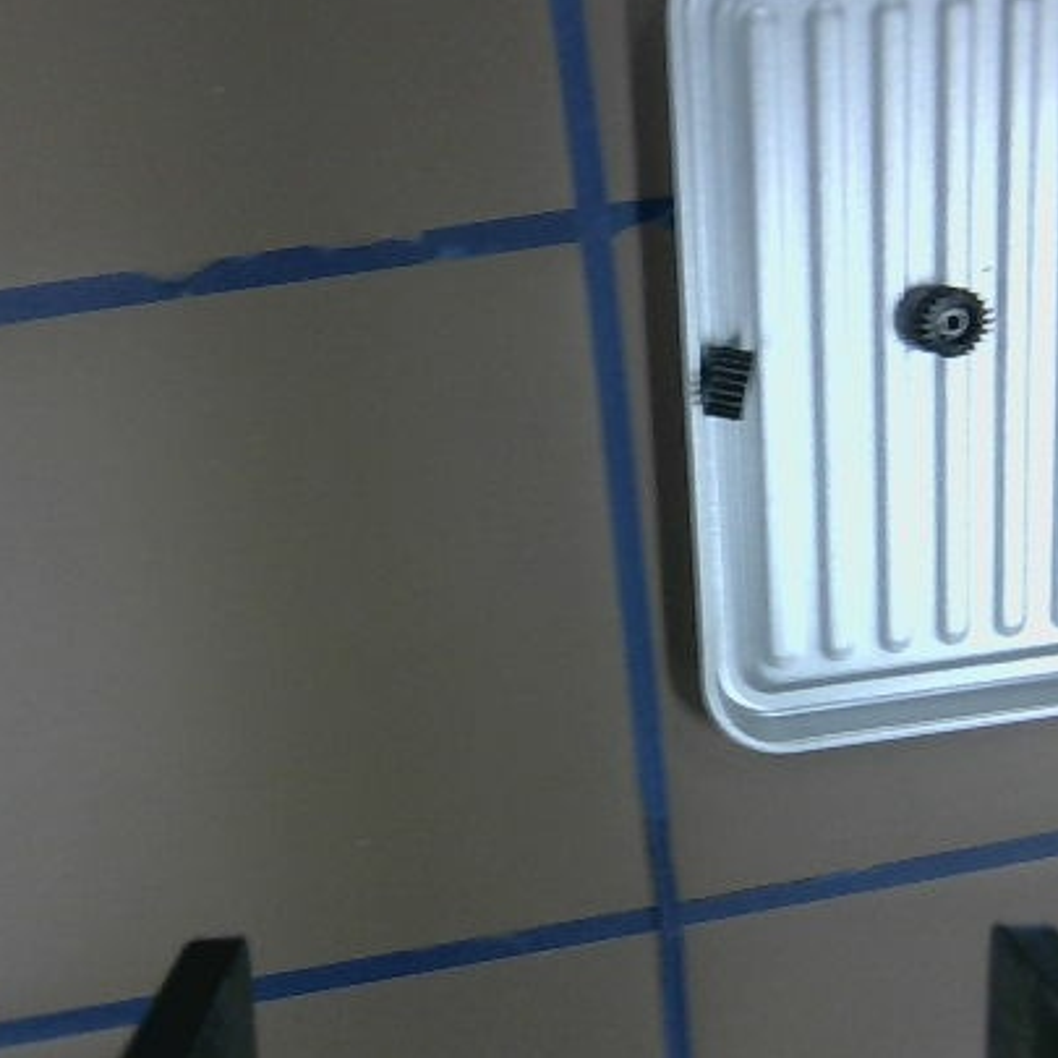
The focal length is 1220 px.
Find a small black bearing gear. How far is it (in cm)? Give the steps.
Location: (939, 320)
Edge pixels: (902, 305), (986, 334)
Apparent span = sqrt((986 - 902)^2 + (334 - 305)^2) = 89 px
Physical span ≈ 2.7 cm
Distance from the camera = focal length * physical span / apparent span = 1220 * 2.7 / 89 = 37.0 cm
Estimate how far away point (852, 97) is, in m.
0.36
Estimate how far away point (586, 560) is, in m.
0.39
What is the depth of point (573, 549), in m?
0.39
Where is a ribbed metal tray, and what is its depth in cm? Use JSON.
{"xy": [1043, 105], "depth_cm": 37.0}
